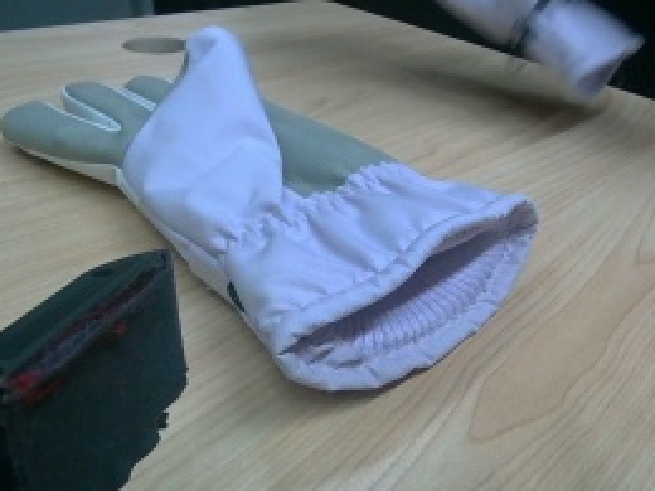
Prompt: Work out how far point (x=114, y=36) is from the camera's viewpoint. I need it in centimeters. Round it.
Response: It's 47 cm away.

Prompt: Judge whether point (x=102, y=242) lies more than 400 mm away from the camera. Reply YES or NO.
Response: NO

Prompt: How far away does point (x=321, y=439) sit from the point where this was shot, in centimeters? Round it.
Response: It's 15 cm away.

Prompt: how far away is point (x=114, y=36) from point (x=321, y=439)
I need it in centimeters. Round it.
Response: Roughly 42 cm in a straight line.

